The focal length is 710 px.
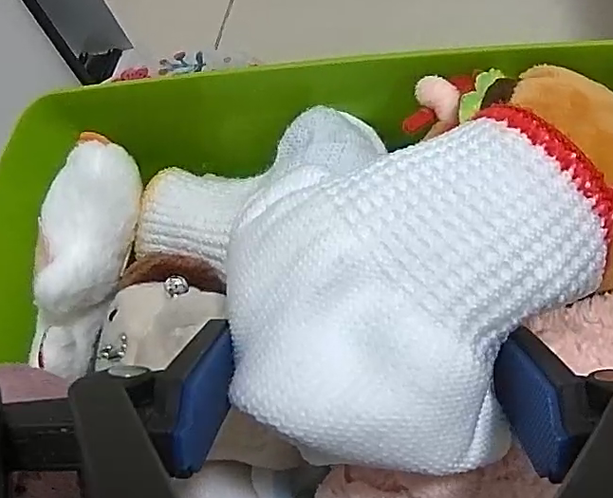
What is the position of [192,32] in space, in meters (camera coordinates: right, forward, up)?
(-0.150, 0.873, 0.275)

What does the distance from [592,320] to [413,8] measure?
676mm

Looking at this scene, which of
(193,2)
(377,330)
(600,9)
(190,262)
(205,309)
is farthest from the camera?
(193,2)

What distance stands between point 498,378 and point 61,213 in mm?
171

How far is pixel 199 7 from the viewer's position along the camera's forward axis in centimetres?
89.7

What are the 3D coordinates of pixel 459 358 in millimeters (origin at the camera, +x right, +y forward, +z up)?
(28, 128, -21)

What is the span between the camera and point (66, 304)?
0.774 ft

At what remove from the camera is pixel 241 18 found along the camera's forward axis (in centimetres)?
85.9

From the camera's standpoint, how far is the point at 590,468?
7.1cm

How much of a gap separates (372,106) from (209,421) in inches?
6.12

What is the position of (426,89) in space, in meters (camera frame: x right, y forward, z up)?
(0.036, 0.205, 0.047)

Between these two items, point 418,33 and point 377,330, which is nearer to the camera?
point 377,330

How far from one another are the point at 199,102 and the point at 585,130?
14.9 centimetres

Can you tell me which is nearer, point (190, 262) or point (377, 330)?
point (377, 330)

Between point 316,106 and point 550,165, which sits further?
point 316,106

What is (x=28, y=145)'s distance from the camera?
0.277m

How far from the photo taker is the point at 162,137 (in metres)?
0.284

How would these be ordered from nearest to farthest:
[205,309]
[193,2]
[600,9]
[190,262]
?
[205,309], [190,262], [600,9], [193,2]

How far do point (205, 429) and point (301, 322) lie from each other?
0.097 feet

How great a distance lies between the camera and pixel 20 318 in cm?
27.1

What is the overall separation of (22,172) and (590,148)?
217mm

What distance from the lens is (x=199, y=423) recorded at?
113 mm

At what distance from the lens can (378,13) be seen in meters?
0.793
